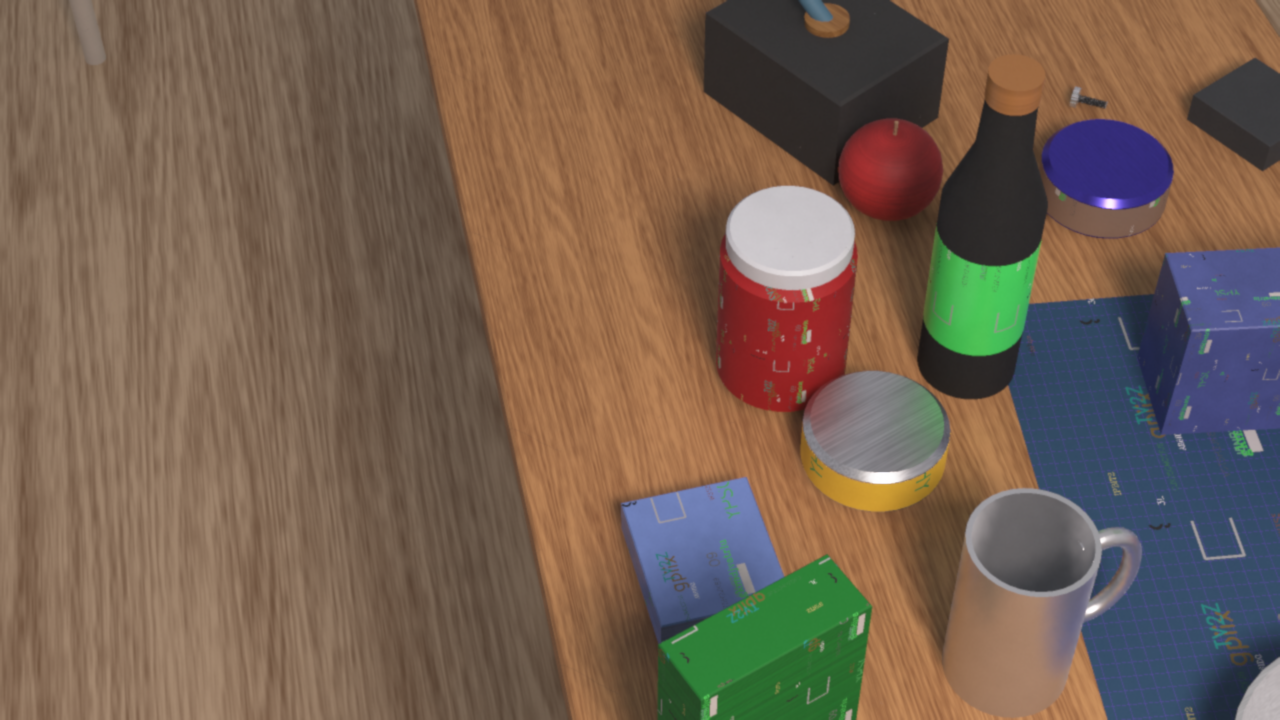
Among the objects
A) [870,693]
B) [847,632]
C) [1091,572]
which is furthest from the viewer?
[870,693]

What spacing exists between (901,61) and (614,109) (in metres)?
0.21

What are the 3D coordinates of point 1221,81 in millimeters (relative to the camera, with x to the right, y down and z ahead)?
(397, -190, 1382)

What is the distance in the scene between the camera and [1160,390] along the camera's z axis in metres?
1.20

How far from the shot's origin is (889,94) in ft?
4.36

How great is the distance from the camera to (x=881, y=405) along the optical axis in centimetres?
117.5

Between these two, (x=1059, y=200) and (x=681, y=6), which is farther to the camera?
(x=681, y=6)

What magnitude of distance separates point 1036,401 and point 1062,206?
154mm

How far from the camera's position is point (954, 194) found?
3.696 feet

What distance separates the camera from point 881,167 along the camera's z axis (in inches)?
50.48

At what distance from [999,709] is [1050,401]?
22.7 cm

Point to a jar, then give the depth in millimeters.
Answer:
[784, 296], 1139 millimeters

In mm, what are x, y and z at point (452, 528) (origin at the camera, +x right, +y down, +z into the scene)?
(-205, 184, 2214)

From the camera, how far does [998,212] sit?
3.652 feet

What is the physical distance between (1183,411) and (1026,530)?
0.18 meters

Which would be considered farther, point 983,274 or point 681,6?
point 681,6

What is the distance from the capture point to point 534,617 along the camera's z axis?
7.007 ft

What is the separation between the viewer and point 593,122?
54.81 inches
